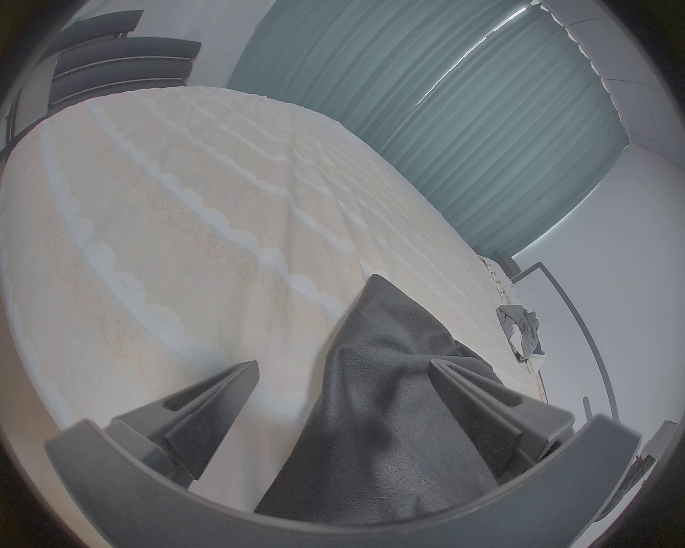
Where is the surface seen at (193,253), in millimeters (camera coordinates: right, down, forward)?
(-90, -12, 95)

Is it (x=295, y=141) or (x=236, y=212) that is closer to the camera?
(x=236, y=212)

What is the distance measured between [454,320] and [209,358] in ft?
1.086

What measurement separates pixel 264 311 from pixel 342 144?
0.637 m

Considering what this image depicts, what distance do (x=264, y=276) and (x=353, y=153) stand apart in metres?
0.593

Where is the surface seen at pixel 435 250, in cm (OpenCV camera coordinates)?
(24.4, -6.2, 44.6)

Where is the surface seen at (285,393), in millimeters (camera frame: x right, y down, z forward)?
(-30, 64, 86)

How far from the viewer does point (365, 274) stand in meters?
0.192

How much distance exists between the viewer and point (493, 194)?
124.4cm

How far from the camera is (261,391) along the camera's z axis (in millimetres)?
80

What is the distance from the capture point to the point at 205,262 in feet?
0.319

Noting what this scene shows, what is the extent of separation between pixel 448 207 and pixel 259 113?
5.338ft

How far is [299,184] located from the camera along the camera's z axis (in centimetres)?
21.5

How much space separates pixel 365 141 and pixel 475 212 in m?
1.145

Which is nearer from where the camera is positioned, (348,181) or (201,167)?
(201,167)

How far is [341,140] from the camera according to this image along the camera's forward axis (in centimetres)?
59.0

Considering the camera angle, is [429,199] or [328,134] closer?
[328,134]

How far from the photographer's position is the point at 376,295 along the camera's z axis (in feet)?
0.540

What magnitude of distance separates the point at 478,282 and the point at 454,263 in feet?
0.887

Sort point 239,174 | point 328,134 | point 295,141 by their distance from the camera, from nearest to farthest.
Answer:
point 239,174 < point 295,141 < point 328,134

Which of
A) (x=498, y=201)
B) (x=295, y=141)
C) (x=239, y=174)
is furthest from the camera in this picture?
(x=498, y=201)

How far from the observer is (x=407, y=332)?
6.19 inches

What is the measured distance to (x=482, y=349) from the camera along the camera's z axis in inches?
11.98
